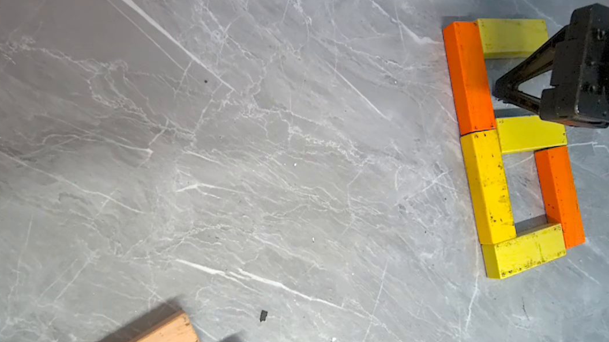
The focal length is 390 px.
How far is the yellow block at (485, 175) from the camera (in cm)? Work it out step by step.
True size ≈ 9.0 cm
Opposite edges: (478, 132), (498, 241)
Apparent size = √((498 − 478)² + (241 − 132)²) = 111 px
Distance from the camera = focal length × true size / apparent size = 390 × 9.0 / 111 = 31.6 cm
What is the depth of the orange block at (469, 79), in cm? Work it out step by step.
True size ≈ 8.9 cm
Opposite edges: (460, 22), (478, 130)
Apparent size = √((478 − 460)² + (130 − 22)²) = 109 px
Distance from the camera = focal length × true size / apparent size = 390 × 8.9 / 109 = 31.8 cm
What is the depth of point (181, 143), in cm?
25.1
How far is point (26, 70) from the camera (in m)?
0.222
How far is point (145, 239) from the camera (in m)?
0.239
